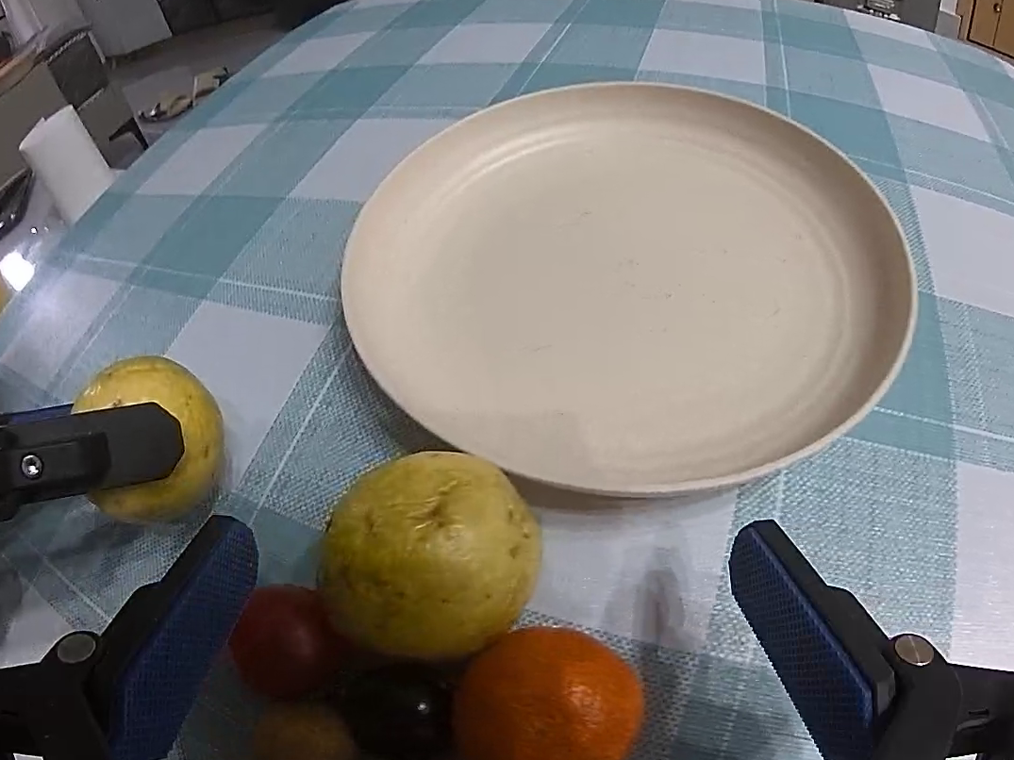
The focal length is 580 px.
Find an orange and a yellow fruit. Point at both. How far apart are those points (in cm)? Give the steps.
Orange: pixel (546, 703), depth ≈ 9.7 cm
Yellow fruit: pixel (430, 550), depth ≈ 10.9 cm
Gap across the image ≈ 3.6 cm
Depth gap = 10.9 − 9.7 = 1.2 cm
Total distance = √(gap across the image² + depth gap²) = √(3.6² + 1.2²) = 3.8 cm
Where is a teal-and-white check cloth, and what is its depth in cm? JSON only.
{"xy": [981, 470], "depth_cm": 13.3}
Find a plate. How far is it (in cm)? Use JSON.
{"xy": [604, 287], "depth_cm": 19.8}
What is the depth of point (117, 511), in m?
0.130
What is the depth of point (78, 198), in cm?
47.1
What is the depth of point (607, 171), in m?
0.234
